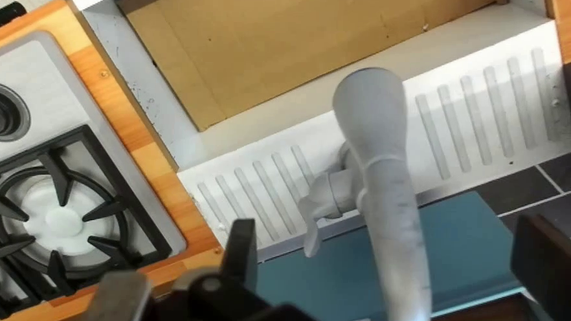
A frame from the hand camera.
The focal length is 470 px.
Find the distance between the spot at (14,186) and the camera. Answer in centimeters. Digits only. 40.7
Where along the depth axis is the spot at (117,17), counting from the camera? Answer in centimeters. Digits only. 43.3
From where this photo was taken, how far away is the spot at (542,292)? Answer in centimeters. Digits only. 13.8
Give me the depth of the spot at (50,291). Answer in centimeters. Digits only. 45.0
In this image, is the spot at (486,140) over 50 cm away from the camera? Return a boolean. false
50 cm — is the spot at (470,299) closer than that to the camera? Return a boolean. true
